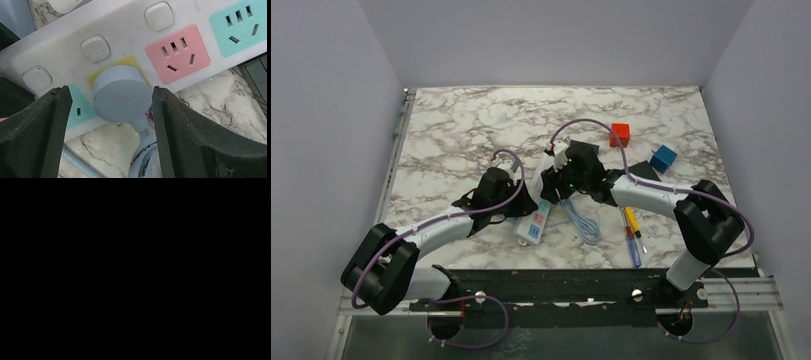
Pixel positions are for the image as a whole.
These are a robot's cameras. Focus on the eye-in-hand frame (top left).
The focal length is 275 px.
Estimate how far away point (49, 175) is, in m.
0.114
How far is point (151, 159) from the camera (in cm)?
19.1
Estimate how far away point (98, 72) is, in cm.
17.0
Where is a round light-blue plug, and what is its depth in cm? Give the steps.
Position in the image: (119, 95)
Edges: (122, 65), (122, 122)
Apparent size = 122 - 65 = 57 px
Real size ~ 3.7 cm
Depth = focal length * real size / apparent size = 275 * 3.7 / 57 = 17.9 cm
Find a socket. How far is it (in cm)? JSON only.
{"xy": [194, 5], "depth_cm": 15.5}
